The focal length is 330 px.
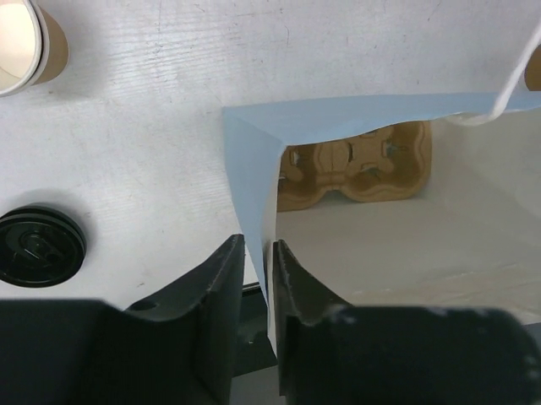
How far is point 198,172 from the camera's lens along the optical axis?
38.0 centimetres

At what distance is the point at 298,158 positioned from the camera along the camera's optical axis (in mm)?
344

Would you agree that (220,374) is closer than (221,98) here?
Yes

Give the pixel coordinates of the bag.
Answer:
[338, 114]

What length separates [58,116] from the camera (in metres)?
0.332

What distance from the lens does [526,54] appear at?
41.7 cm

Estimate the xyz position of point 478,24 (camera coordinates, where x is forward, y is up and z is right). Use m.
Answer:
(0.396, 0.220, 0.253)

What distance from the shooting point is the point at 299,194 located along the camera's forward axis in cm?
35.3

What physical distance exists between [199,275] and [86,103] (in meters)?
0.315

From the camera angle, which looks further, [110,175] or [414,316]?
[110,175]

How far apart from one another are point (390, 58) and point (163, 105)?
0.869 feet

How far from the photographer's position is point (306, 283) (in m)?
0.091

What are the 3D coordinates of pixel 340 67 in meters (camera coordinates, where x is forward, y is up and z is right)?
(0.378, 0.159, 0.082)

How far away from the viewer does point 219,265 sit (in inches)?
4.12

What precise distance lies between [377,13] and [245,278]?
0.353 m

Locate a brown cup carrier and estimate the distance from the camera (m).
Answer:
(355, 173), 0.351 m

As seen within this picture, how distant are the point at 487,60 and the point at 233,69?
321 millimetres

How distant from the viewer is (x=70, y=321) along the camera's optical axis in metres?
0.032
